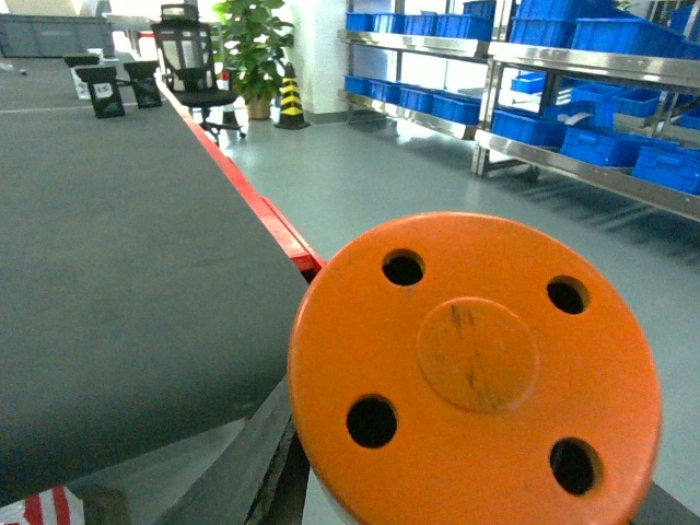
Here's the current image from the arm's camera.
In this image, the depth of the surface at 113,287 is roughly 0.51 meters.
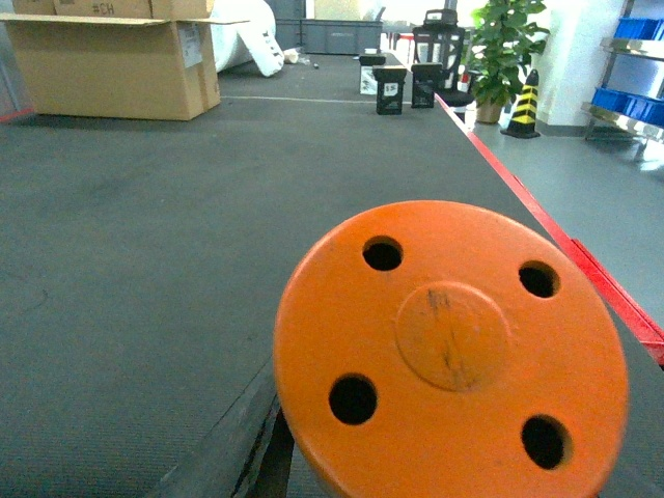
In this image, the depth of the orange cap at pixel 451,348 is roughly 0.07 meters.
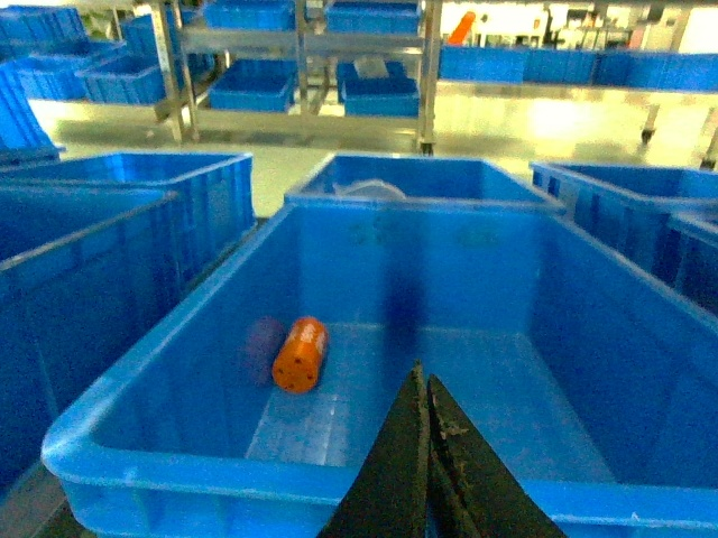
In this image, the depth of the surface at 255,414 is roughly 0.39 meters.
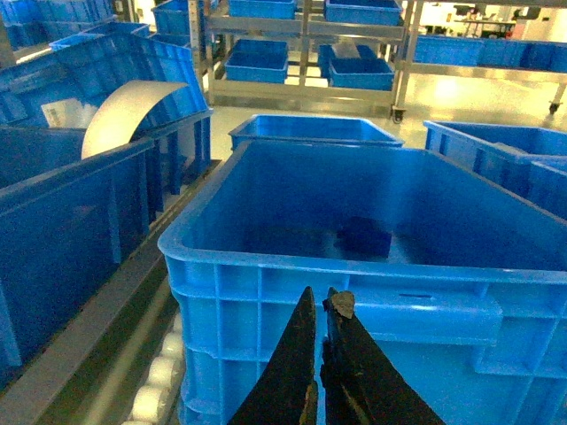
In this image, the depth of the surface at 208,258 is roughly 0.20 meters.
